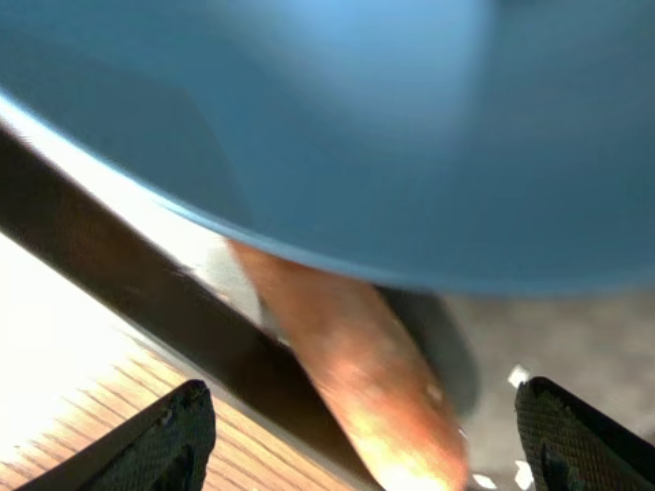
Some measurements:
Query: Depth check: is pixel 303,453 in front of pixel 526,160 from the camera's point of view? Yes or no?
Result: No.
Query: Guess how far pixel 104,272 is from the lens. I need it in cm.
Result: 10.2
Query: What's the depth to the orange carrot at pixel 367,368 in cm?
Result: 10.0
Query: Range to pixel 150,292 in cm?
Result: 10.6
